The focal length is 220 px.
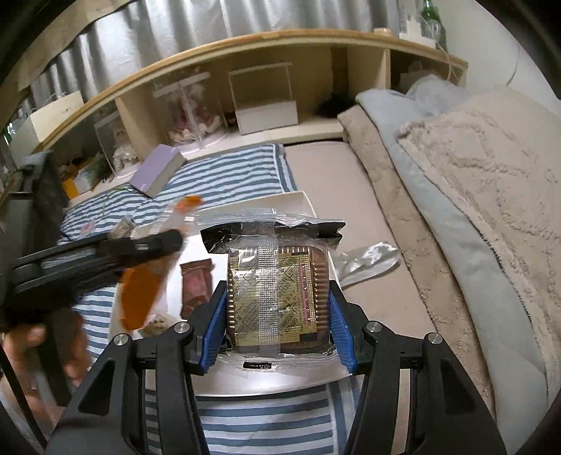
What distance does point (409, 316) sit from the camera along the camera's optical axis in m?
0.23

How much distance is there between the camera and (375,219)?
344 millimetres

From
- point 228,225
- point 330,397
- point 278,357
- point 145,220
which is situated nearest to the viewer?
point 278,357

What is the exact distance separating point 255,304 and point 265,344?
0.02m

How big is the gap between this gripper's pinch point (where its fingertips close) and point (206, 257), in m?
0.22

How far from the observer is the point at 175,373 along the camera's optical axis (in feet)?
0.16

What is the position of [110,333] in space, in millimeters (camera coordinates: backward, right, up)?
(-205, -227, -143)

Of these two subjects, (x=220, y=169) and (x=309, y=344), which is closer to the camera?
(x=309, y=344)

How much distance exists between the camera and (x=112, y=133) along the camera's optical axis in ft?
1.55

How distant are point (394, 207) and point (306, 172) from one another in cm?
20.3

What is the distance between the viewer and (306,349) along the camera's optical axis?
9.2cm

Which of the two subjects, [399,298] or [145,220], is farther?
[145,220]

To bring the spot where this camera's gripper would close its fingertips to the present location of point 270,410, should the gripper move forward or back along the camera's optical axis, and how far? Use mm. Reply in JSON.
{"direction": "forward", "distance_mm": 43}

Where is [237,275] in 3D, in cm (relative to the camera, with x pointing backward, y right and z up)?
(-10.1, -1.9, -2.2)

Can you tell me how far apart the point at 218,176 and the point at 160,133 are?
29.9cm

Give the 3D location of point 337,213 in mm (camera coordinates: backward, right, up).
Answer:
(-364, 107, 28)

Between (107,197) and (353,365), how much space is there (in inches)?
26.13

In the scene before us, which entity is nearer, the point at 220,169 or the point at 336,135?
the point at 220,169

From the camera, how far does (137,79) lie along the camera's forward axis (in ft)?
1.08

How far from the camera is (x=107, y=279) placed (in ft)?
0.46

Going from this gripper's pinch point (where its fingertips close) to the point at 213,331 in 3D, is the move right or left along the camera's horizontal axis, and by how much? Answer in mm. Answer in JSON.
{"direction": "left", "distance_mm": 26}

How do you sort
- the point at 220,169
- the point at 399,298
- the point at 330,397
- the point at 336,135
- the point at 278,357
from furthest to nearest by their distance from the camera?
the point at 336,135, the point at 220,169, the point at 399,298, the point at 330,397, the point at 278,357

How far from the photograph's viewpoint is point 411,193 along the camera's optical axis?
278 millimetres

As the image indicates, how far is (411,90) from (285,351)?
609 millimetres

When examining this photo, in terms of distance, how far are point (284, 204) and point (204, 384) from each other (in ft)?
0.92

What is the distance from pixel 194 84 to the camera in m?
0.44

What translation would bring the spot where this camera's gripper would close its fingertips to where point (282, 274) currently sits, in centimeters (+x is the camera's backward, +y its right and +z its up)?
(2.8, 0.2, 1.5)
